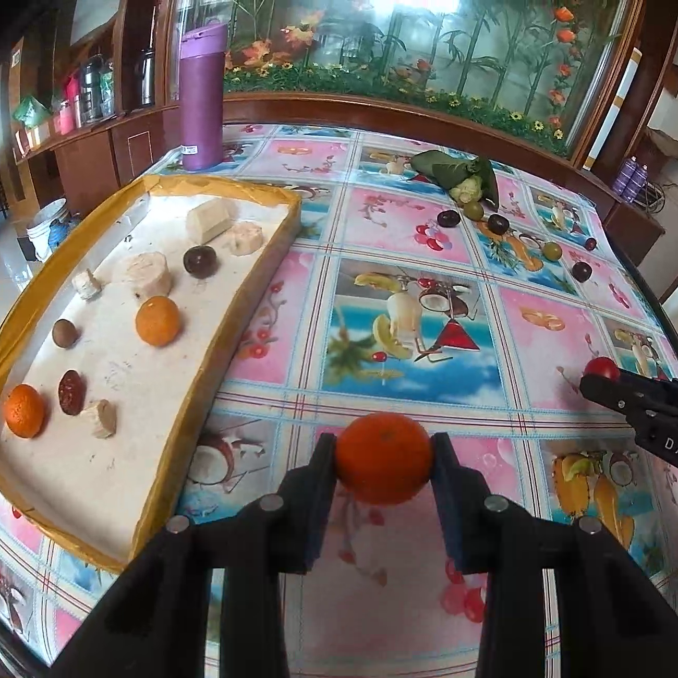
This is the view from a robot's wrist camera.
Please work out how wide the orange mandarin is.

~3.2 centimeters

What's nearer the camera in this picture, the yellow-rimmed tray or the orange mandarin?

The orange mandarin

